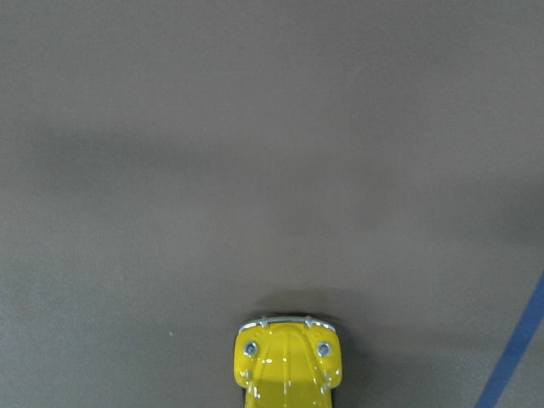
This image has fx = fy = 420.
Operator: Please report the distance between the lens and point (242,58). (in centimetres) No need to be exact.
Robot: Approximately 14 centimetres
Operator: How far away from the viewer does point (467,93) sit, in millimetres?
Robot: Approximately 141 millimetres
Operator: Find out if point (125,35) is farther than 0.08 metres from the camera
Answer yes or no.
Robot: Yes
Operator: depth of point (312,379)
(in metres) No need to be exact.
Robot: Approximately 0.17 metres
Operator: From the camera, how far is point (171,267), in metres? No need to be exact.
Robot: Approximately 0.18 metres
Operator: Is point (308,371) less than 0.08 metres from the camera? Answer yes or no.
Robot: No
